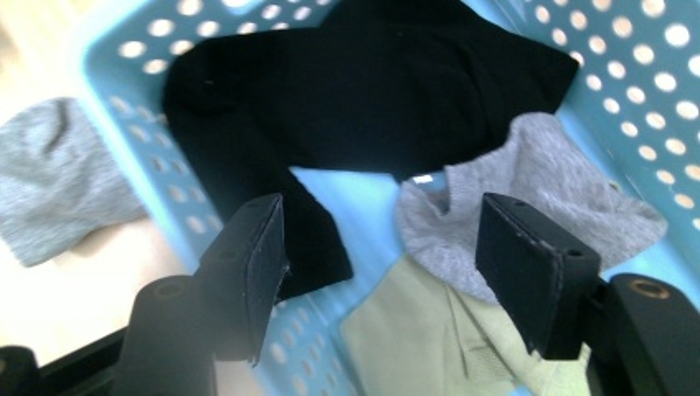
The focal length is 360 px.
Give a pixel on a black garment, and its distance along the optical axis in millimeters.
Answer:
(372, 91), 198 millimeters

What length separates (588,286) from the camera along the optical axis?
2.68 inches

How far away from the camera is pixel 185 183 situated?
6.11 inches

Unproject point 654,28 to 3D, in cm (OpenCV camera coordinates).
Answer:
(12.3, -6.8, 14.4)

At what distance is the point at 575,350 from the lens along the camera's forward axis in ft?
0.234

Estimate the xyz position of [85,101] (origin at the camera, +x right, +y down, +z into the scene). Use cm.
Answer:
(-9.9, -3.6, 13.4)

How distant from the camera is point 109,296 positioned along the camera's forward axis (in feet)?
0.703

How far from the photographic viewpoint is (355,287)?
0.204 meters

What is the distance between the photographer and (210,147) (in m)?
0.178

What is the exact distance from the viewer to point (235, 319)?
70mm

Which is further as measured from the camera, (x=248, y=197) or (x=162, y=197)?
(x=248, y=197)

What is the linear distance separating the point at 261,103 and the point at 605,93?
17.9 centimetres

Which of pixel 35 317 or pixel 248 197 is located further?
pixel 35 317

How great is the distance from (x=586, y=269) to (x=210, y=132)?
0.551ft

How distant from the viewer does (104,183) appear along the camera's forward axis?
0.184 meters

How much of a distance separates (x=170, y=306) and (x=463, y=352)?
0.175 metres

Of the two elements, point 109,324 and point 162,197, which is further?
point 109,324

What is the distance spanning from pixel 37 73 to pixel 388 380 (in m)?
0.281
